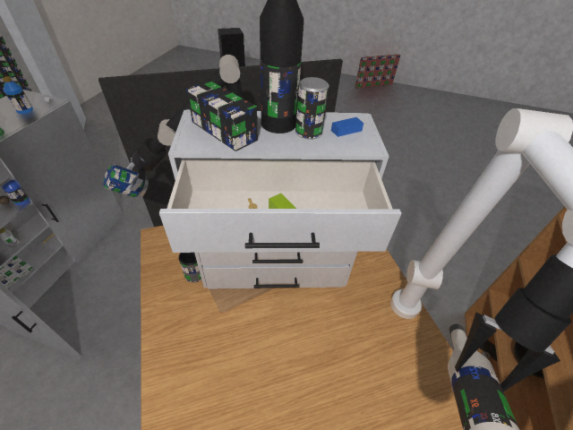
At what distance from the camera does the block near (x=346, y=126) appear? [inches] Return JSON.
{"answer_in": 30.1}
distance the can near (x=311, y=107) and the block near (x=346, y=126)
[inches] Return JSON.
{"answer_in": 4.5}
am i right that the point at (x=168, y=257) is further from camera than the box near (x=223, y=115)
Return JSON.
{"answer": true}
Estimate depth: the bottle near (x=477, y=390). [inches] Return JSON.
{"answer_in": 20.4}
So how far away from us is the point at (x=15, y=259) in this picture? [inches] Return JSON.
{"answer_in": 66.9}
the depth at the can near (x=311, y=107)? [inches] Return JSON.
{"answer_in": 27.5}
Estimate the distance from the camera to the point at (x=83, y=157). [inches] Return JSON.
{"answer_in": 69.4}
